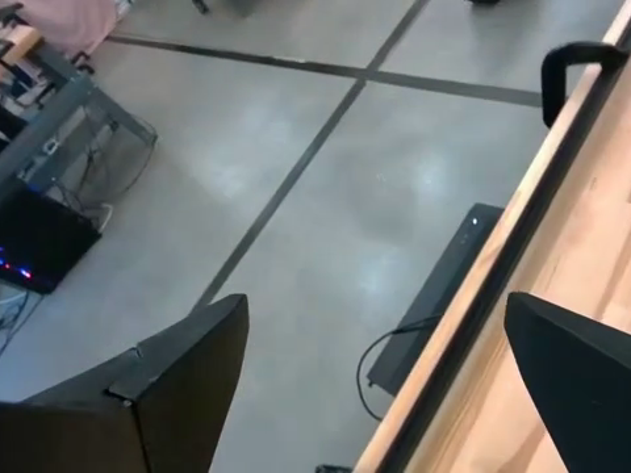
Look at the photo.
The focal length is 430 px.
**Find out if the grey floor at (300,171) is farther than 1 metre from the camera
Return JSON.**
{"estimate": true}

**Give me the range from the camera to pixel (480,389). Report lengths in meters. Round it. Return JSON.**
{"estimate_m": 0.4}

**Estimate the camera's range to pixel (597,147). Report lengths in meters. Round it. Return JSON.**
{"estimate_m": 0.5}

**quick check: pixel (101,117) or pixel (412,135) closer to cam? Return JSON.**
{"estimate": "pixel (412,135)"}

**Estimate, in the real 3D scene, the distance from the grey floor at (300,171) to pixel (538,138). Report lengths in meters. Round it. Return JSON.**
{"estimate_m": 1.0}

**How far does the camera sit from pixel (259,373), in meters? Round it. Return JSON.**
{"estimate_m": 1.6}

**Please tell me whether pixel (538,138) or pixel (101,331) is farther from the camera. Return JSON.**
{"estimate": "pixel (101,331)"}

